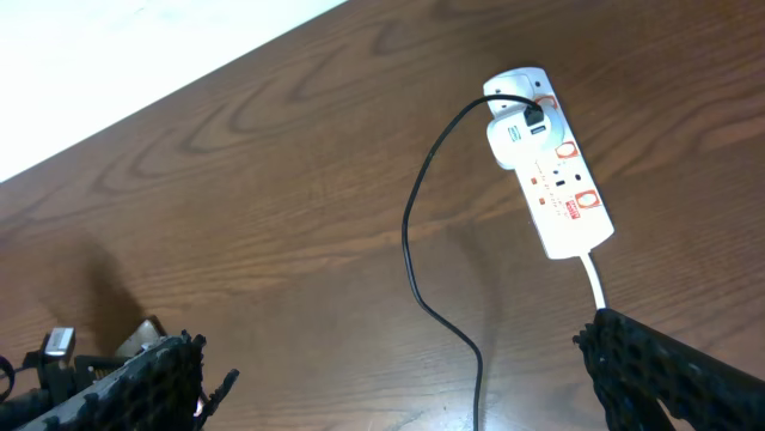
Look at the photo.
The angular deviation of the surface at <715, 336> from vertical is 90°.
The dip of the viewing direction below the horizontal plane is 69°.
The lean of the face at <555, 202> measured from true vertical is 86°.
